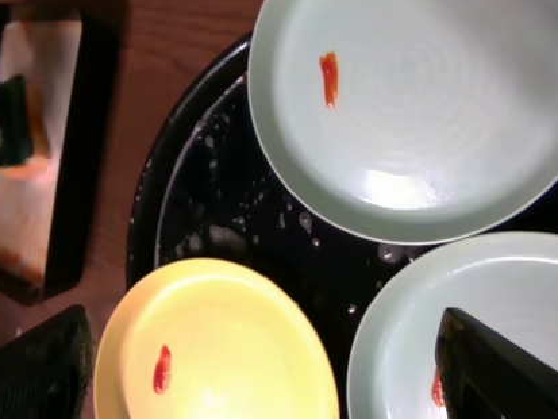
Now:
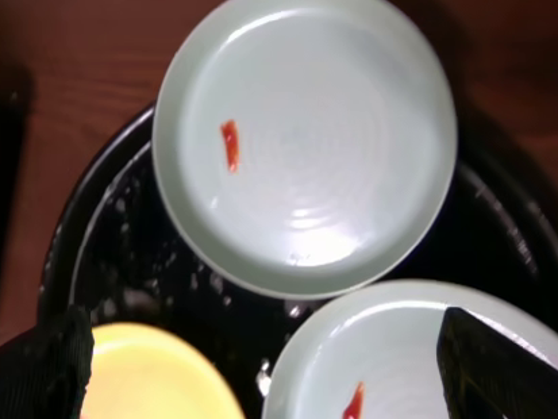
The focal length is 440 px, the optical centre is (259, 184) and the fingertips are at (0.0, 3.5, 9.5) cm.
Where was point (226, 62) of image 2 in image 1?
out of view
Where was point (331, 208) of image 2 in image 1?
[438, 151]
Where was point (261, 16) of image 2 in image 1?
out of view
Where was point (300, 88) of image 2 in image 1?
[414, 14]
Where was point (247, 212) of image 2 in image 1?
[343, 151]
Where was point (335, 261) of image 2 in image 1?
[438, 208]
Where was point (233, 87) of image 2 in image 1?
[337, 14]
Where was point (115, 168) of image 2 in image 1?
[205, 103]
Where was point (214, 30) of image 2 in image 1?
out of view
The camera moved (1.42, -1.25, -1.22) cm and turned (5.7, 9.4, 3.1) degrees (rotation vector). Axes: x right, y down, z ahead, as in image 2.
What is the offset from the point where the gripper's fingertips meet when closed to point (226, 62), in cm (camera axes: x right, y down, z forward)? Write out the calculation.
In image 1: out of view, so can't triangulate
Depth ≈ 28.3 cm
Right of the camera = (x - centre x) · depth / focal length = (226 - 259) · 28.3 / 440 = -2.1 cm
Down from the camera = (y - centre y) · depth / focal length = (62 - 184) · 28.3 / 440 = -7.8 cm
Offset = (right, down, depth) - fingertips = (-2.1, -7.8, 28.3) - (0.0, 3.5, 9.5) = (-2.1, -11.3, 18.8) cm
Between the fingers? no
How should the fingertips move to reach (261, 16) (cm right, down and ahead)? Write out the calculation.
In image 1: out of view, so can't triangulate
Depth ≈ 26.6 cm
Right of the camera = (x - centre x) · depth / focal length = (261 - 259) · 26.6 / 440 = 0.1 cm
Down from the camera = (y - centre y) · depth / focal length = (16 - 184) · 26.6 / 440 = -10.2 cm
Offset = (right, down, depth) - fingertips = (0.1, -10.2, 26.6) - (0.0, 3.5, 9.5) = (0.1, -13.7, 17.1) cm
Between the fingers? no
